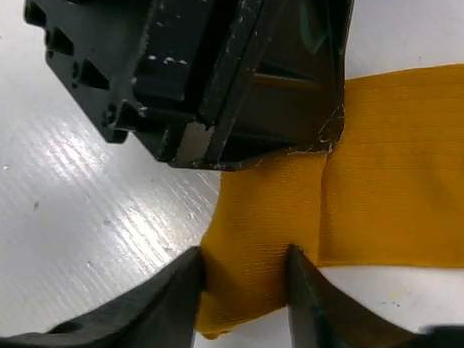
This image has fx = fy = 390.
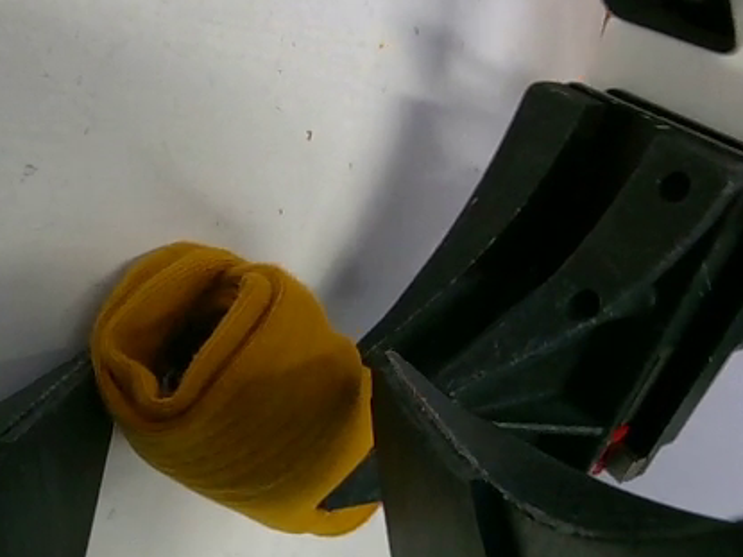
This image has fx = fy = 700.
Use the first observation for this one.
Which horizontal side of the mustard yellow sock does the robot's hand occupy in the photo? left
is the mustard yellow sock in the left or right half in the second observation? left
